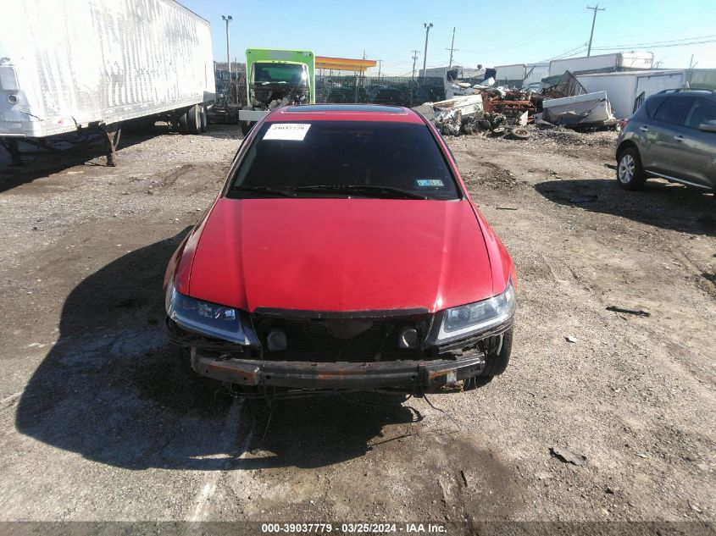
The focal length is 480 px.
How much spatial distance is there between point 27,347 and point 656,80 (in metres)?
28.7

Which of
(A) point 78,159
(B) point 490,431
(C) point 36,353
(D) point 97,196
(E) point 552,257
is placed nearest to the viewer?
(B) point 490,431

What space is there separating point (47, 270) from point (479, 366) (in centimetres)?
483

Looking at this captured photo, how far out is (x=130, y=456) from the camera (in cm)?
262

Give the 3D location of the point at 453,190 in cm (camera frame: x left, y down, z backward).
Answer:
(-70, -56, -353)

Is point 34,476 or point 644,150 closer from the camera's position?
point 34,476

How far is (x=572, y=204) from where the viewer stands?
8.62 metres

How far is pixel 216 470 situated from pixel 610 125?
2155 centimetres

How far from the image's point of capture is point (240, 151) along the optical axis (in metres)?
3.90

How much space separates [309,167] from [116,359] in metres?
2.01

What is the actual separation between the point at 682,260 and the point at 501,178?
528cm

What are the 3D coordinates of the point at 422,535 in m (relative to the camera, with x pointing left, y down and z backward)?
(-0.30, 1.24, -2.23)

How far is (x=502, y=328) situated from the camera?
8.54 ft

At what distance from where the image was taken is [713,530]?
2.27 m

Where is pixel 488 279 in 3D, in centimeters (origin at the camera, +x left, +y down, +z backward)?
(-72, 6, -267)

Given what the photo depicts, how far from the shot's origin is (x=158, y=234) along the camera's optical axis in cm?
646

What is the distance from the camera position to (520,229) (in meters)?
7.08

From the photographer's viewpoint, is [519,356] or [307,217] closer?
[307,217]

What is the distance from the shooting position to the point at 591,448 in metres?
2.79

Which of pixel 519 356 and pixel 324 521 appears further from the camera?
pixel 519 356

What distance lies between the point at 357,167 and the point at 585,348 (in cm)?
232

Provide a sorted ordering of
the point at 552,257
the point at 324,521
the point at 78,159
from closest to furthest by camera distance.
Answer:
the point at 324,521, the point at 552,257, the point at 78,159

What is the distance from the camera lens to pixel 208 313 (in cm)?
250
